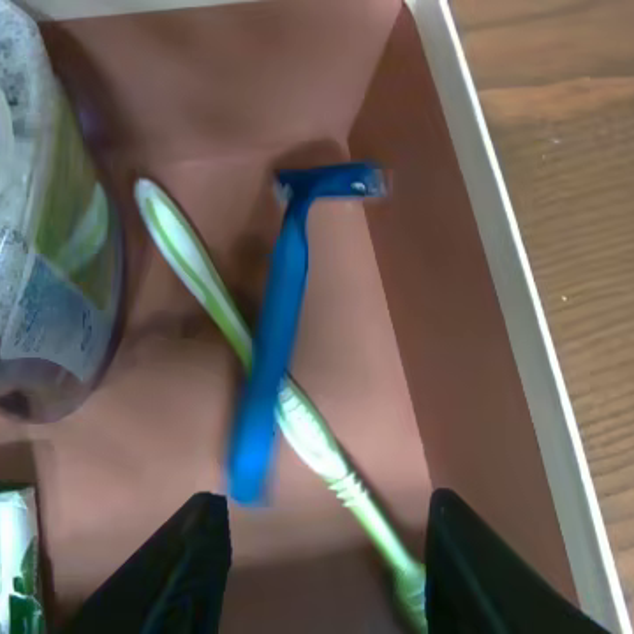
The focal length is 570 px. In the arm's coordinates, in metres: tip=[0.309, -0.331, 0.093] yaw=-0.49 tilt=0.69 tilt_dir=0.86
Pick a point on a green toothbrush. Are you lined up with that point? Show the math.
Green toothbrush: pixel (314, 442)
Spot straight below the gripper: (258, 484)
Error right in the image ≈ 0.019 m
Error up in the image ≈ 0.013 m
Image right, in the arm's axes = (cos(yaw), sin(yaw)) = (cos(-0.49), sin(-0.49)) = (0.882, -0.471)
Image up, in the arm's axes = (-sin(yaw), cos(yaw)) = (0.471, 0.882)
Move = error right × image right + error up × image up = 0.019 × (0.882, -0.471) + 0.013 × (0.471, 0.882) = (0.023, 0.003) m
Target = tip + move = (0.309, -0.331) + (0.023, 0.003) = (0.332, -0.328) m
Distance to move = √(0.023² + 0.003²) = 0.023 m
Lined up (within 0.02 m)? 0.023 ≥ 0.02, so no
